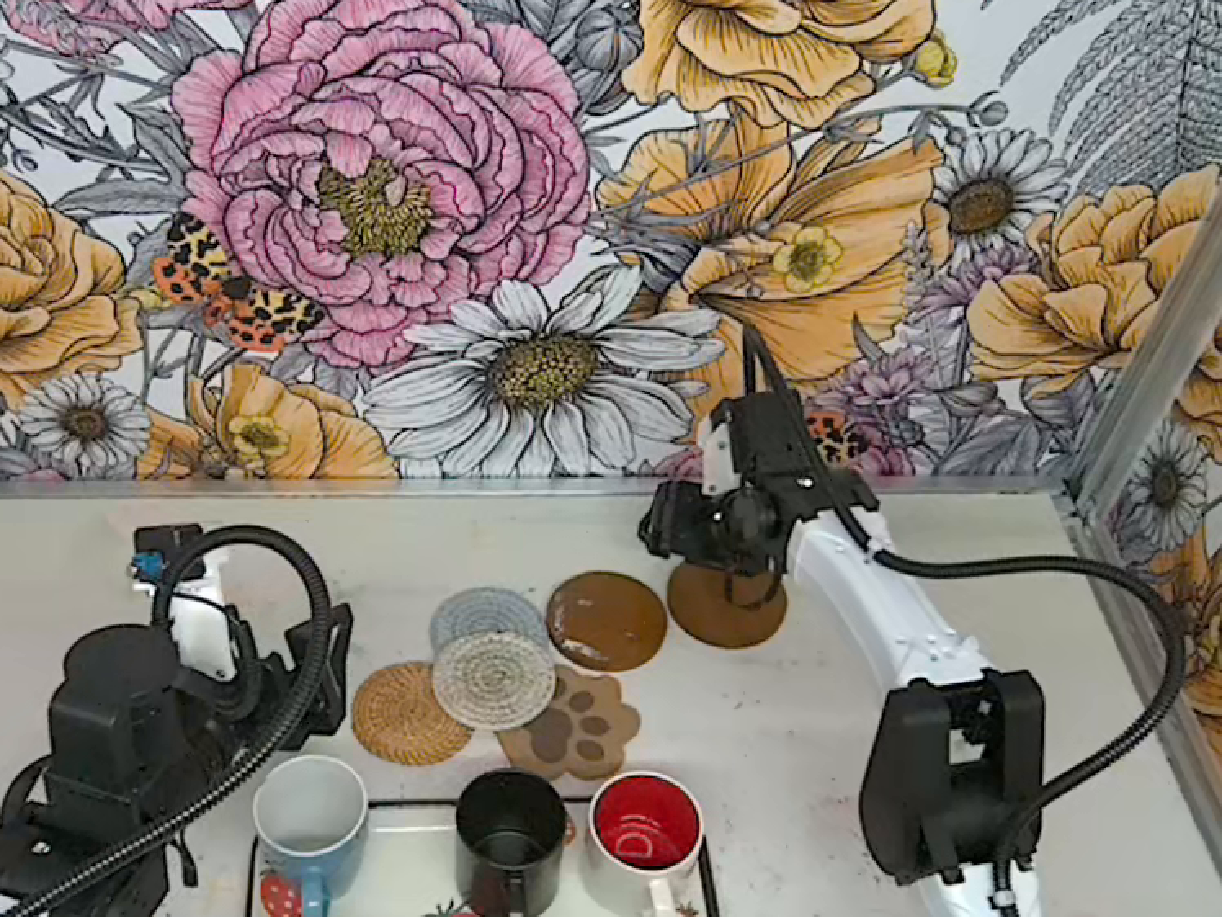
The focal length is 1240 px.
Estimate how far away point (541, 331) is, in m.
1.148
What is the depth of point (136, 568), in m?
0.672
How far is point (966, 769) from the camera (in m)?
0.775
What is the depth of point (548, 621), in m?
1.134
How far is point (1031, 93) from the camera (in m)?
0.981
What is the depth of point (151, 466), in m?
1.280
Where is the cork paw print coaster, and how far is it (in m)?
(585, 728), 1.060 m
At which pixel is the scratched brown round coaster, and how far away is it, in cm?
(605, 621), 114.6 cm
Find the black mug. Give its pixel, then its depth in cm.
(508, 826), 93.5 cm
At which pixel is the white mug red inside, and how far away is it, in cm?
(642, 831), 96.5 cm
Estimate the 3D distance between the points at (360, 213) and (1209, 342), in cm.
76.4
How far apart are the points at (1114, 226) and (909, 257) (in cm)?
17.3
